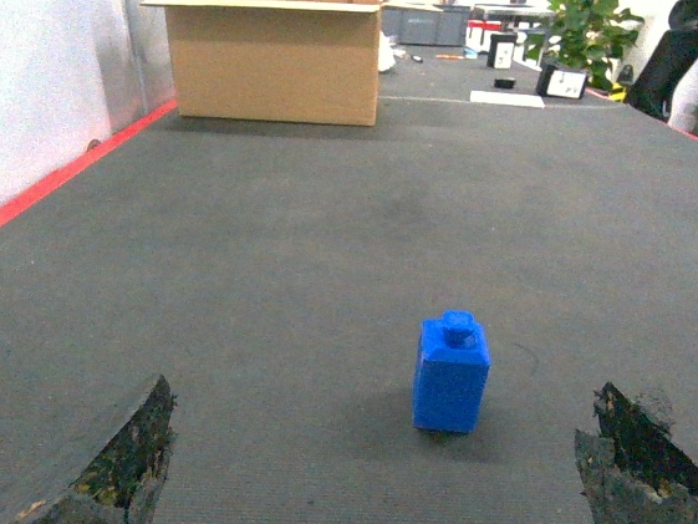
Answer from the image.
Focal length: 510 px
Q1. I'd like the distance from the camera to the point at column 528, row 495. [centimetres]
A1. 33.0 cm

Q2. How far into the scene is the point at column 694, row 385, counting from the camera, in centimetres?
A2. 43.0 cm

Q3. camera to the point at column 571, row 112 distance pls
[centimetres]
A3. 141.2 cm

Q4. Checking: how far is the point at column 601, row 494 from the point at column 222, row 378, in centimetres?
A4. 36.4 cm

Q5. does the camera sit more than 26 cm from the point at column 222, row 378
Reply YES or NO.
A5. YES

Q6. Farther one, the point at column 601, row 494 or the point at column 541, row 382?
A6. the point at column 541, row 382

Q7. Kindly provide the distance between the point at column 541, row 382 and the point at column 319, row 247. [centimetres]
A7. 31.7 cm

